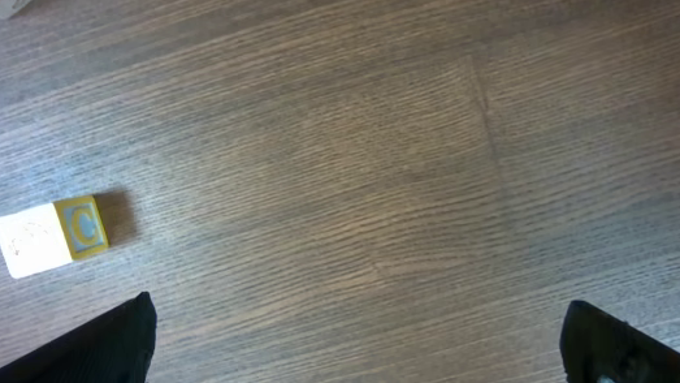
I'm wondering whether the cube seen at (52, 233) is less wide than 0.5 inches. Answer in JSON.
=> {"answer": false}
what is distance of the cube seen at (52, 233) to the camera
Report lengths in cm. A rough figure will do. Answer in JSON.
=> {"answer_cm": 19}
